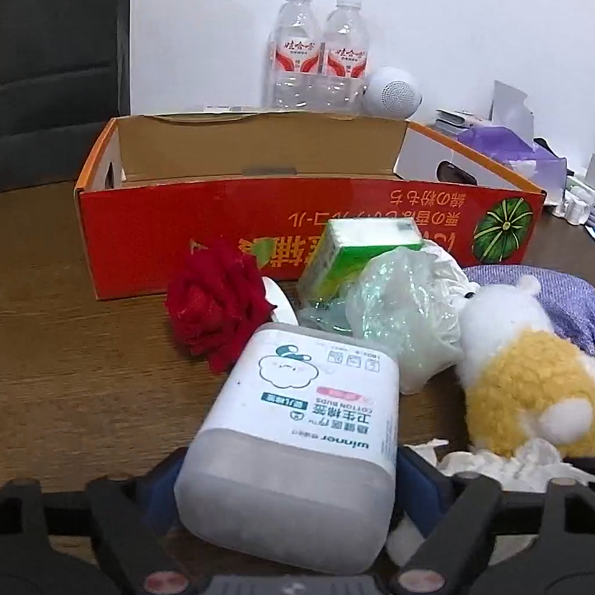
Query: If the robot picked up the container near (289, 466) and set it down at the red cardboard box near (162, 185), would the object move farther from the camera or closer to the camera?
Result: Farther.
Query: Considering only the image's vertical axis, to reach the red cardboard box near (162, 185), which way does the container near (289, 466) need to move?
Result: Up.
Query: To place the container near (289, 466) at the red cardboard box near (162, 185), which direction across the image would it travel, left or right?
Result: Left.
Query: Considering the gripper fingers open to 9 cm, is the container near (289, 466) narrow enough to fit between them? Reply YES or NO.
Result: YES.
